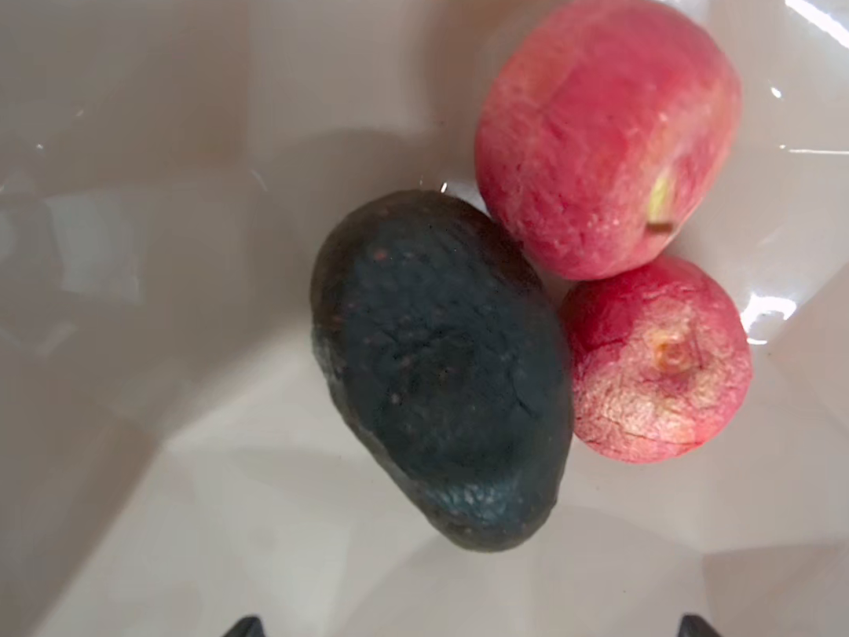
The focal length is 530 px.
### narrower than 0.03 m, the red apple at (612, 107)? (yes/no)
no

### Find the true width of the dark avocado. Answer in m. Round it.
about 0.05 m

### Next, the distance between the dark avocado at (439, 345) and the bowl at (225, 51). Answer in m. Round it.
about 0.07 m

